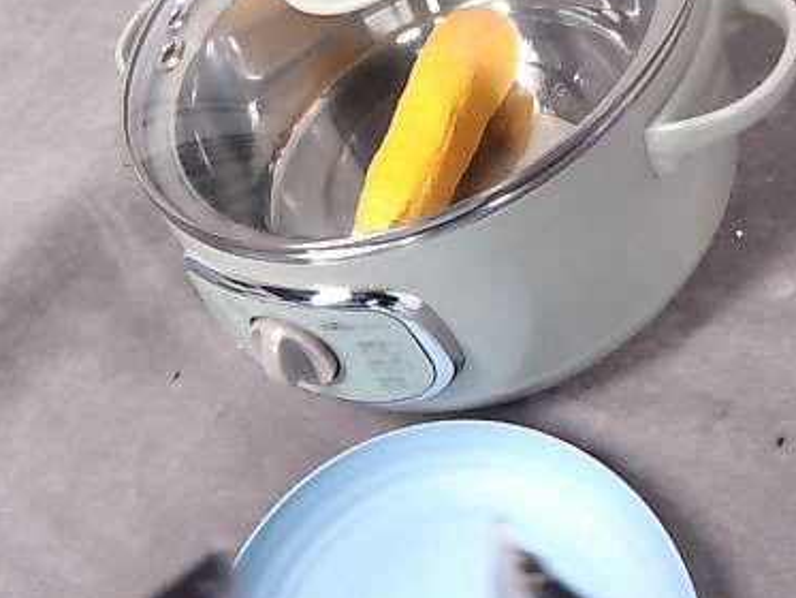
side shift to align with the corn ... right 30 millimeters
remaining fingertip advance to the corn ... 311 millimeters
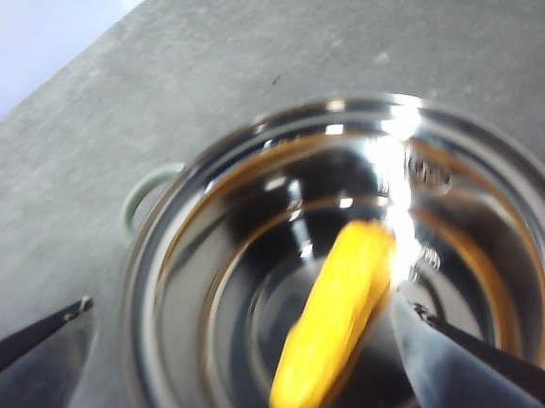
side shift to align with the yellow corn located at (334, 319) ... right 51 millimeters
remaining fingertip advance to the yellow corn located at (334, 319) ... 102 millimeters
